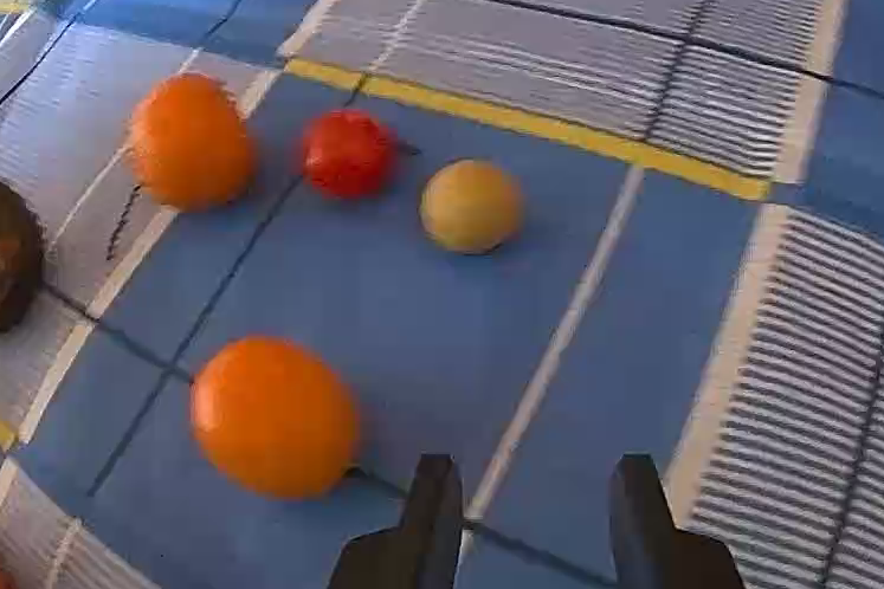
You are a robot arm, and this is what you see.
Judging by the image, how wide do you think the small yellow fruit at (473, 200) is?
Answer: roughly 26 mm
